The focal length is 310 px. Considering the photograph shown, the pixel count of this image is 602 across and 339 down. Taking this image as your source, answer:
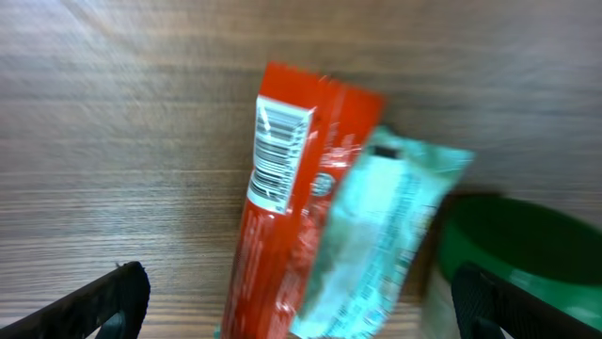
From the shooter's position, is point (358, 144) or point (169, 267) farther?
point (169, 267)

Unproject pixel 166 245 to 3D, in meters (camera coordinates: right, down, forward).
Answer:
(-0.068, 0.038, 0.153)

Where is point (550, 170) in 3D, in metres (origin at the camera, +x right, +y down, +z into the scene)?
(0.130, 0.000, 0.157)

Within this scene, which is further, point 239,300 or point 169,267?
point 169,267

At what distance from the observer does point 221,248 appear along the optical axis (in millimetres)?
157

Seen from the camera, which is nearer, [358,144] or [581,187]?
[358,144]

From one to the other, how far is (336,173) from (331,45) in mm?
59

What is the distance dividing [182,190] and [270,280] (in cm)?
6.2

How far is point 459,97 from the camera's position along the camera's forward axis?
0.137 m

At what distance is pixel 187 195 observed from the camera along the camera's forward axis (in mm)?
144

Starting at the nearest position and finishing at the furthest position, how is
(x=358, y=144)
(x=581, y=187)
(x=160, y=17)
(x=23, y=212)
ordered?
(x=358, y=144)
(x=160, y=17)
(x=23, y=212)
(x=581, y=187)

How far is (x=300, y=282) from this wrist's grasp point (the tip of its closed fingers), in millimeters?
24

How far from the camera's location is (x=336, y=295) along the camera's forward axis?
0.429ft

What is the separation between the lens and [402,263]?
0.401 ft

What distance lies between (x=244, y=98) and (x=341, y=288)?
0.091m

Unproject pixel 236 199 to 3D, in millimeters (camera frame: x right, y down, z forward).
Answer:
(-31, 14, 147)

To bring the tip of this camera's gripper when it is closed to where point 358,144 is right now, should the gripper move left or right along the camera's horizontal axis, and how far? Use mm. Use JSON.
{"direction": "right", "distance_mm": 18}

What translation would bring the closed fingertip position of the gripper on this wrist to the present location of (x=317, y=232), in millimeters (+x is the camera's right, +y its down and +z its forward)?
(6, -12, 11)

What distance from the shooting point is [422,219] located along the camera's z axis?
115 mm

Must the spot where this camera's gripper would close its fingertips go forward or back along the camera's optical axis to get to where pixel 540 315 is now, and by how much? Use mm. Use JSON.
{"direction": "back", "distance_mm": 33}

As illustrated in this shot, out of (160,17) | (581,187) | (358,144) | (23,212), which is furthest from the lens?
(581,187)

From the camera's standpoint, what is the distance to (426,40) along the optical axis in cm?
12.7

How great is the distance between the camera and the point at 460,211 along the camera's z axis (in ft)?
0.484

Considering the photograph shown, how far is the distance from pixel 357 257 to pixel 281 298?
0.112 feet

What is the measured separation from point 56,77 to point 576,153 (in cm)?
24.2

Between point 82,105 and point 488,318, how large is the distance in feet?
0.526

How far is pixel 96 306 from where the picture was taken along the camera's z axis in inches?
2.83
